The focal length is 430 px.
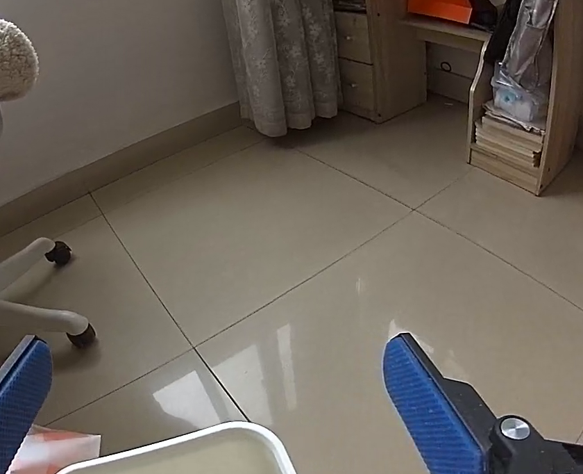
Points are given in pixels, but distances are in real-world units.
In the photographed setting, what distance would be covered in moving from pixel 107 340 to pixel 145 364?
11.3 centimetres

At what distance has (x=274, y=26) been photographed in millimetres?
1128

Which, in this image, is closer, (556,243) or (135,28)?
(556,243)

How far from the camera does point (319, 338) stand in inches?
30.13

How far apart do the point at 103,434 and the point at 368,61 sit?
4.124ft

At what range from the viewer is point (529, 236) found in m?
0.898

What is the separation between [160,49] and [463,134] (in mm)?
1024

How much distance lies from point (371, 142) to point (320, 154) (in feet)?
0.576

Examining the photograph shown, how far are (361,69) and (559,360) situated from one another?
3.466 ft

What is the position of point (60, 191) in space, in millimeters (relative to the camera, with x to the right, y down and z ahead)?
(-732, -145, 1222)

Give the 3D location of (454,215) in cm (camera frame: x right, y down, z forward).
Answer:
(40.0, -4.9, 99.5)

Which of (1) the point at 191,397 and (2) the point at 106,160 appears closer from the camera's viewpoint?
(1) the point at 191,397

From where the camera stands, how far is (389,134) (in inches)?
52.95

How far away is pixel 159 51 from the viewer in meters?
1.234

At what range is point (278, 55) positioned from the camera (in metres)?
1.187

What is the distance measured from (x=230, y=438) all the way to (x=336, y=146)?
1.089 meters

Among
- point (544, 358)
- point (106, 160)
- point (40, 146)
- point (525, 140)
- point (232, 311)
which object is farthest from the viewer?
point (106, 160)

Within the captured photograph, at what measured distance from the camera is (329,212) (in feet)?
3.464

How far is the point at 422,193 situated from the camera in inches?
42.49

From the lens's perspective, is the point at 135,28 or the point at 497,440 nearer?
the point at 497,440

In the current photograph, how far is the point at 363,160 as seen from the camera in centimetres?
123.4

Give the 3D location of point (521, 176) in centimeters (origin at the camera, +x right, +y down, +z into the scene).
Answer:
(63.0, -15.4, 103.4)

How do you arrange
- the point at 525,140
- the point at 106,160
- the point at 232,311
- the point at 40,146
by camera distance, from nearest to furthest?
the point at 232,311
the point at 525,140
the point at 40,146
the point at 106,160
